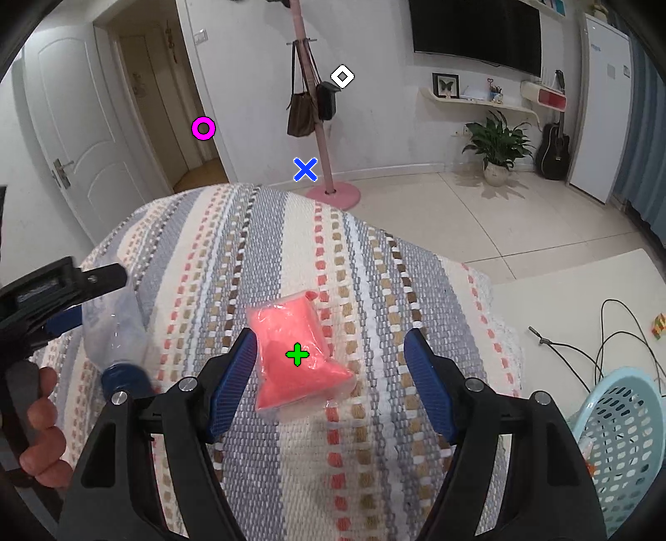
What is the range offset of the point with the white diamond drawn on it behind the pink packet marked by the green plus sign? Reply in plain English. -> Estimated 1038 mm.
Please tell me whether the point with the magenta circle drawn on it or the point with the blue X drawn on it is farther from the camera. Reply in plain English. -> My answer is the point with the magenta circle drawn on it.
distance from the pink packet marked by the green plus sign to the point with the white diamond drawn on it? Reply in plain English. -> About 1550 mm.
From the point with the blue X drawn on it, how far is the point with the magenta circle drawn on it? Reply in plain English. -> Straight line: 1772 mm.
